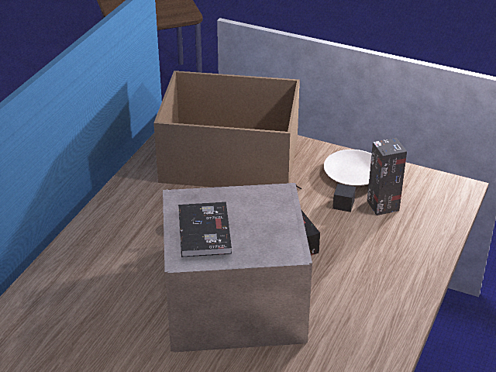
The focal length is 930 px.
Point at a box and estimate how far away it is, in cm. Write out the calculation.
Position in the image: (386, 176)
Edges: (383, 213), (390, 139)
Span in the image = sqrt((390 - 383)**2 + (213 - 139)**2) = 74 px
Real span ~ 22.6 cm
Distance = focal length * real span / span in the image = 930 * 22.6 / 74 = 284.0 cm
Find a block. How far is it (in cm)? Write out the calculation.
Position in the image: (344, 198)
Edges: (341, 210), (346, 185)
Span in the image = sqrt((346 - 341)**2 + (210 - 185)**2) = 25 px
Real span ~ 7.5 cm
Distance = focal length * real span / span in the image = 930 * 7.5 / 25 = 279.0 cm
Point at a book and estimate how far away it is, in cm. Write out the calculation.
Position in the image: (204, 229)
Edges: (180, 230), (229, 227)
Span in the image = sqrt((229 - 180)**2 + (230 - 227)**2) = 49 px
Real span ~ 11.7 cm
Distance = focal length * real span / span in the image = 930 * 11.7 / 49 = 222.1 cm
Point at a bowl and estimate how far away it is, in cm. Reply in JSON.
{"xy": [349, 167], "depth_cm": 291.4}
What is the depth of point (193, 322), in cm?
225.1
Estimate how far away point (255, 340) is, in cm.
231.0
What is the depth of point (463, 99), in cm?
310.2
